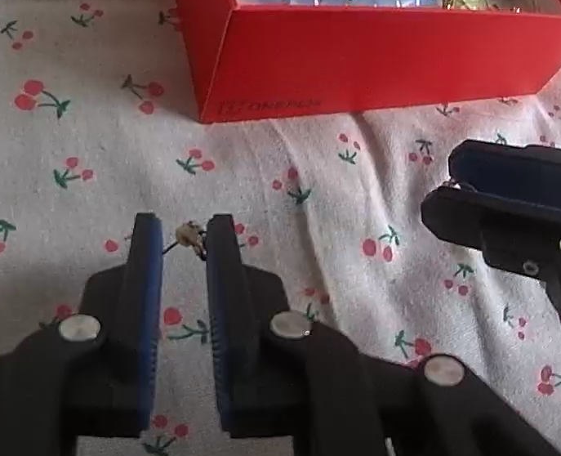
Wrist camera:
How far off is the spot at pixel (454, 84) from whoever took this picture?
a: 0.192 m b: 0.111 m
a
How far off is the spot at pixel (89, 245) from whoever took this picture?
a: 0.065 m b: 0.139 m
b
How far off is the spot at pixel (534, 403) from whoever took this picture?
a: 0.087 m b: 0.552 m c: 0.161 m d: 0.298 m
c
